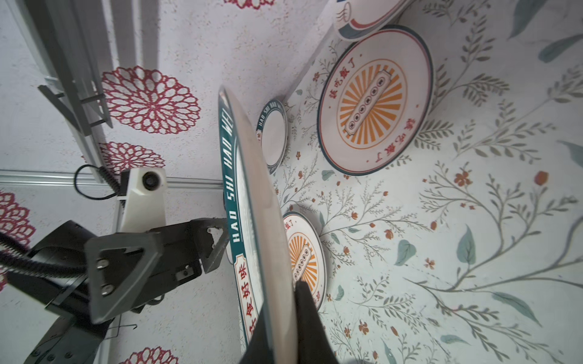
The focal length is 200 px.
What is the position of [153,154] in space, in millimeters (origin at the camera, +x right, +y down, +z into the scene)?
(-434, -68, 649)

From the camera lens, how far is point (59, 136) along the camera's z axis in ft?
1.670

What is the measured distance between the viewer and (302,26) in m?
0.396

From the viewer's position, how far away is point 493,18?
0.592 feet

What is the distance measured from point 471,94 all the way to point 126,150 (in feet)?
2.560

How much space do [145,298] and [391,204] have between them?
284 millimetres

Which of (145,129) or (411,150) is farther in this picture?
(145,129)

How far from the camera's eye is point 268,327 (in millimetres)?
64

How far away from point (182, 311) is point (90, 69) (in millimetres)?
693

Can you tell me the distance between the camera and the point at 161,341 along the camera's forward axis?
629 mm

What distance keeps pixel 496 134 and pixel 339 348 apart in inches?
12.96

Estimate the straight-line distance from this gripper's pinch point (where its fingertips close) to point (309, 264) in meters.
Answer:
0.301

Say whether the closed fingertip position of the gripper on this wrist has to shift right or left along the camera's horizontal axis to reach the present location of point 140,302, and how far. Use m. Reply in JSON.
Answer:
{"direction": "left", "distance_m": 0.141}

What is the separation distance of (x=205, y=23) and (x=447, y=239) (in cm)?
46.5

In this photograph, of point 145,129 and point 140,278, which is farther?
point 145,129

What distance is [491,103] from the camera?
7.04 inches

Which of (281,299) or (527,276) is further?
(527,276)

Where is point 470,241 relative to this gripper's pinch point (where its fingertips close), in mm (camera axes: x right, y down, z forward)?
(167, 5, 92)

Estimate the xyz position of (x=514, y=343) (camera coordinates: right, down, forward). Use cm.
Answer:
(17.8, 12.4, 16.1)

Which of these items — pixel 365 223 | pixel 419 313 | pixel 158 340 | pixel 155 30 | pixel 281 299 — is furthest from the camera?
pixel 158 340

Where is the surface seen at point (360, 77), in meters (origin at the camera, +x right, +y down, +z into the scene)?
(0.104, -0.137, 0.299)

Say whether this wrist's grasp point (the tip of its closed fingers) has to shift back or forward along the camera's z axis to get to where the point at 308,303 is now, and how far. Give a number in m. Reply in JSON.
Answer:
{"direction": "back", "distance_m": 0.017}

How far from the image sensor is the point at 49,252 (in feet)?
0.709

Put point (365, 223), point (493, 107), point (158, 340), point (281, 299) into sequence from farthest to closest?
point (158, 340) > point (365, 223) > point (493, 107) > point (281, 299)

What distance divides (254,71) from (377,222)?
0.392 meters

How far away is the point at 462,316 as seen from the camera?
18.8 centimetres

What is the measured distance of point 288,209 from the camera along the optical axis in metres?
0.458
